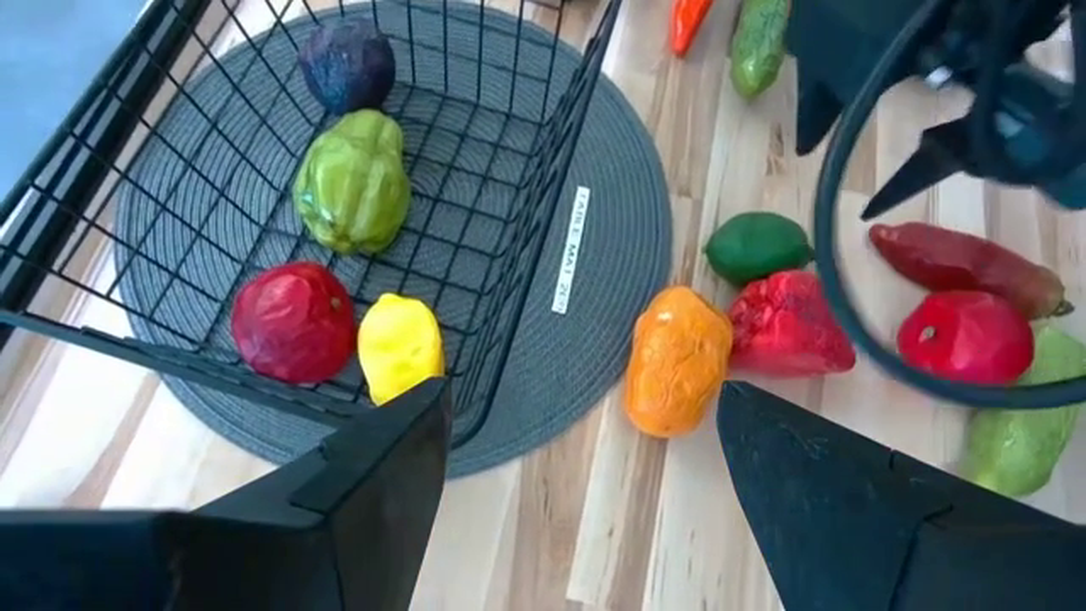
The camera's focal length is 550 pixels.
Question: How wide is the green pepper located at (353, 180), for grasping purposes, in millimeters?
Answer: 64 millimeters

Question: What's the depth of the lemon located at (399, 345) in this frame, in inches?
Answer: 11.8 inches

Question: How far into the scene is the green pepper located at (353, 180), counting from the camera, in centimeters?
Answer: 31.4 centimeters

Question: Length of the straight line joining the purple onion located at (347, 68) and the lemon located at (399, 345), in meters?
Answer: 0.186 meters

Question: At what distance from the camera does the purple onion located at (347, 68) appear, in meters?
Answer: 0.348 meters

